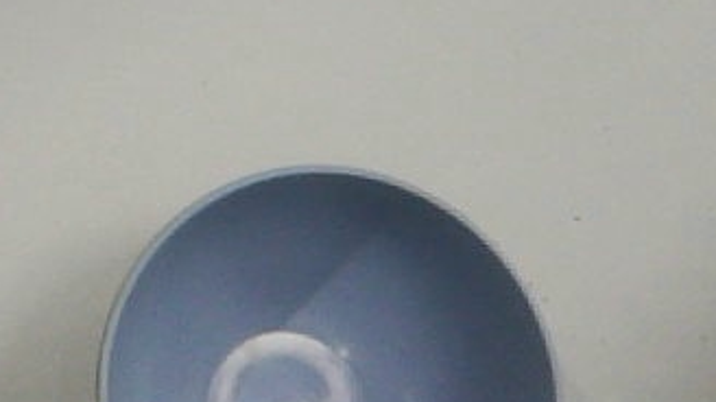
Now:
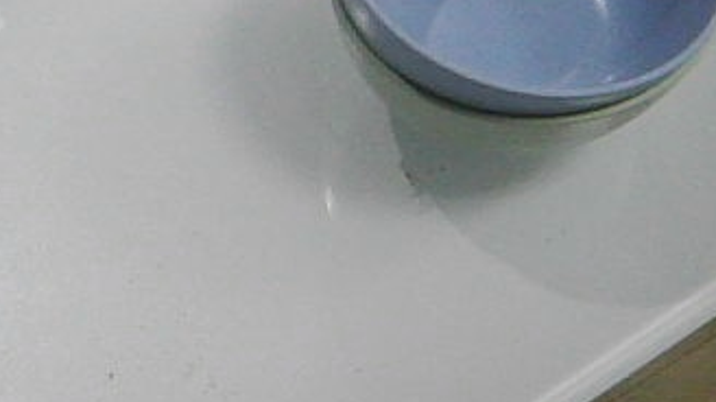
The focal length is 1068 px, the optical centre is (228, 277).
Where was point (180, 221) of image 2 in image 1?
out of view
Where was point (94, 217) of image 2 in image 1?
out of view
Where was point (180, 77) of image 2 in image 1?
out of view
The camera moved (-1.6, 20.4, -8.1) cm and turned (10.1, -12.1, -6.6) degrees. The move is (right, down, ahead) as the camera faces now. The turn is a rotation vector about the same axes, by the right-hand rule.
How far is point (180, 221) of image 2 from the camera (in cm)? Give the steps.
Same point in image 1: out of view, so can't triangulate
Depth by eye: about 39.6 cm
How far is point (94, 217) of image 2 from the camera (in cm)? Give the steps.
Same point in image 1: out of view, so can't triangulate
Depth by eye: about 39.9 cm
